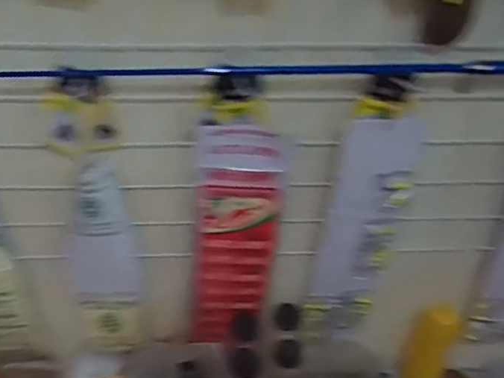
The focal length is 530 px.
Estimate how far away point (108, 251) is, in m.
0.71
